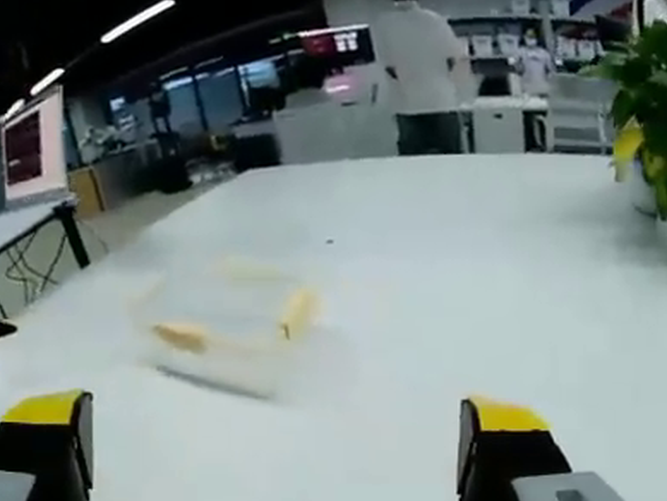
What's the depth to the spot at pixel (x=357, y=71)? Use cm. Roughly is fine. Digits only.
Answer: 308
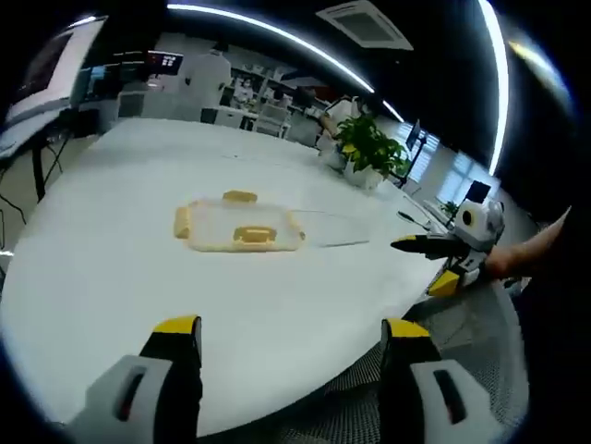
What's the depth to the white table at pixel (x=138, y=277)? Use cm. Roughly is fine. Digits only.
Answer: 16
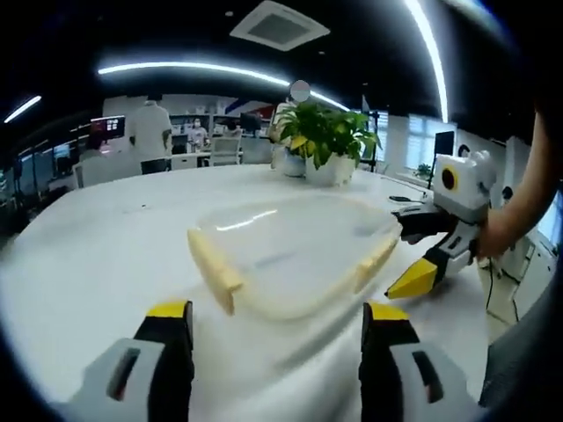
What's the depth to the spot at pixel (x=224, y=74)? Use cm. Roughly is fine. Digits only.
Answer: 357
